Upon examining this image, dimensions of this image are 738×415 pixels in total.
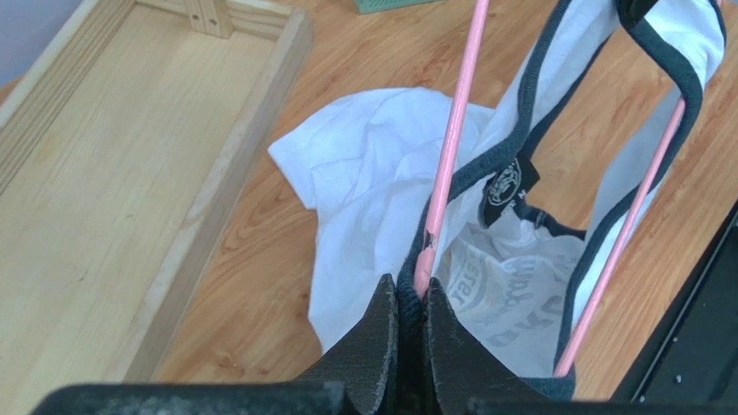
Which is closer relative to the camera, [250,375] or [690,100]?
[690,100]

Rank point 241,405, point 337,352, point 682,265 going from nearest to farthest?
point 241,405 → point 337,352 → point 682,265

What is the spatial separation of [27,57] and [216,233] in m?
0.33

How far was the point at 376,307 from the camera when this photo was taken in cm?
12.0

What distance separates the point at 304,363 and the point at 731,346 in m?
0.41

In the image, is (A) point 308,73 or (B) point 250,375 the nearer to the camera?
(B) point 250,375

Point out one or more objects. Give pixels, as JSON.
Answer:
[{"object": "hanger", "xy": [452, 138]}]

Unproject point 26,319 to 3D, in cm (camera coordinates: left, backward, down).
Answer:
(30.9, -49.6, 10.2)

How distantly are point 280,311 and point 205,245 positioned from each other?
0.309 ft

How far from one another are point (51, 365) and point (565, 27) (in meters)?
0.49

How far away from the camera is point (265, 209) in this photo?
1.806ft

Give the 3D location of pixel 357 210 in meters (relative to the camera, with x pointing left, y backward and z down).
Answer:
(0.009, -0.468, 0.003)

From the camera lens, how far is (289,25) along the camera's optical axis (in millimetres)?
594

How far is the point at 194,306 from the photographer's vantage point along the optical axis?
506 mm

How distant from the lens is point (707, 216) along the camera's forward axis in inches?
21.39

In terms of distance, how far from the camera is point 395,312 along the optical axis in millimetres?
116

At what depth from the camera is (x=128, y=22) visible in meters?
0.66

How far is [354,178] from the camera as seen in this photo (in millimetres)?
526
